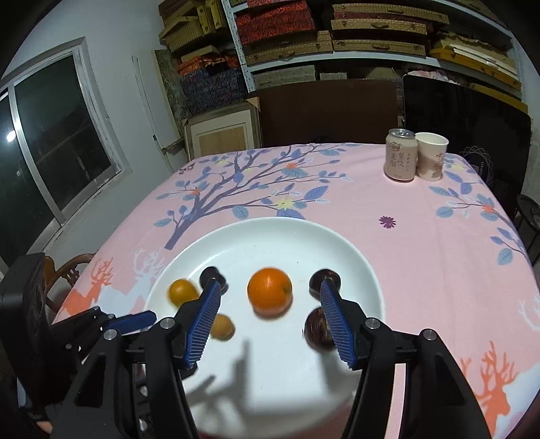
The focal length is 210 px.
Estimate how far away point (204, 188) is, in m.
0.47
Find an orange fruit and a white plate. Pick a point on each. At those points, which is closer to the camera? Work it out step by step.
Orange fruit: at (269, 287), depth ≈ 18.5 cm
White plate: at (261, 383), depth ≈ 15.3 cm
Comparison: 15.3 < 18.5
Closer to the camera: white plate
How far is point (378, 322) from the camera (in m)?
0.08
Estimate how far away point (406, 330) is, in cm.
15.8
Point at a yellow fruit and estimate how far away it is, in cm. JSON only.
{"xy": [182, 291], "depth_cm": 20.6}
